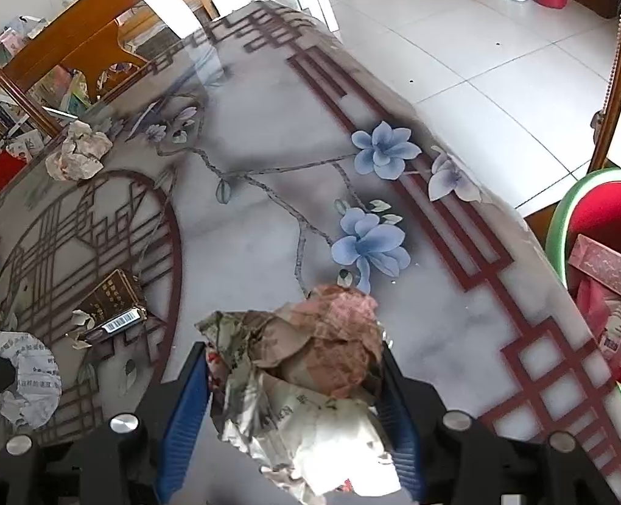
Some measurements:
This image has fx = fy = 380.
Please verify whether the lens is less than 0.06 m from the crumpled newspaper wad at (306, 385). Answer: no
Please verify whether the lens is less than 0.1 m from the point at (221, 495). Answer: no
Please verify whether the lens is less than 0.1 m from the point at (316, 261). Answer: no
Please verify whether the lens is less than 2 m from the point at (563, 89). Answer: yes
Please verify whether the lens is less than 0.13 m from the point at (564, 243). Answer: no
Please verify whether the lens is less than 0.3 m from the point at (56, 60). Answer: no
